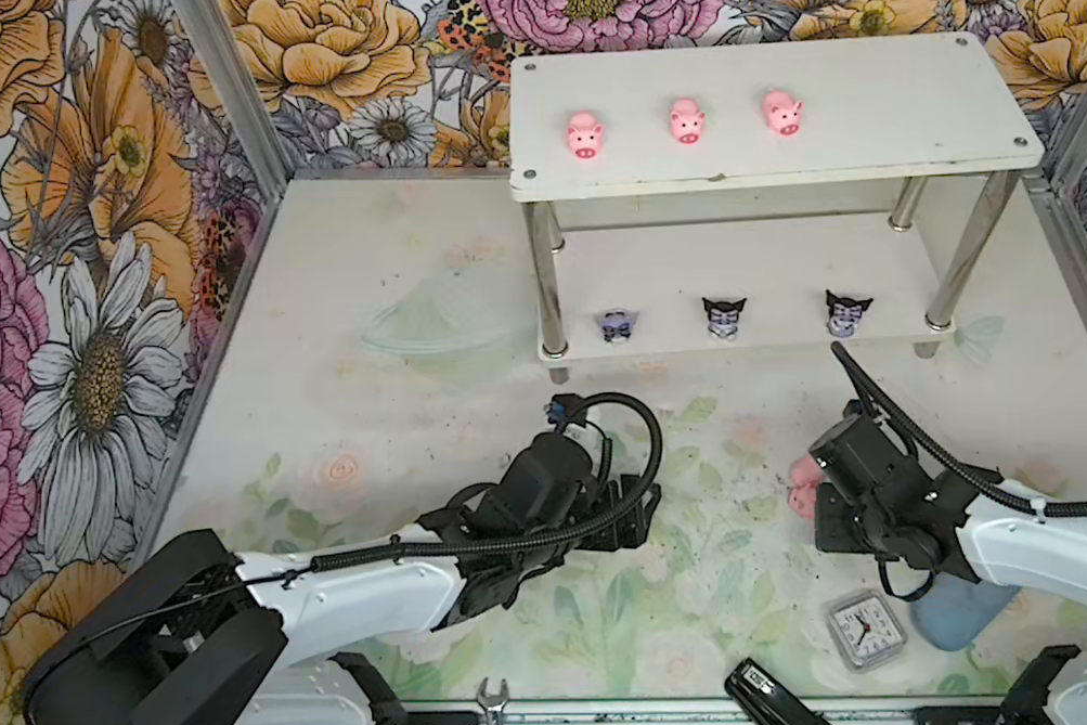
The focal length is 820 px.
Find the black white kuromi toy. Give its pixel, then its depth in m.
(723, 315), 0.937 m
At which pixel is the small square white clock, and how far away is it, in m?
(868, 629), 0.807 m
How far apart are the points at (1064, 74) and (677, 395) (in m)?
0.709
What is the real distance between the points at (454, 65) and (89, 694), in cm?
84.0
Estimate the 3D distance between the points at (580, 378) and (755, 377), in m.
0.216
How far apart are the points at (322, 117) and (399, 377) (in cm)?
42.1
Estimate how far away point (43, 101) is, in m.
0.772
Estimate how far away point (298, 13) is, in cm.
105.0
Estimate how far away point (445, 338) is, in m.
1.038
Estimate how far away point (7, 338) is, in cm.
73.1
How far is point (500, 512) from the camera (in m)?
0.681
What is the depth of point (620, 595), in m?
0.848
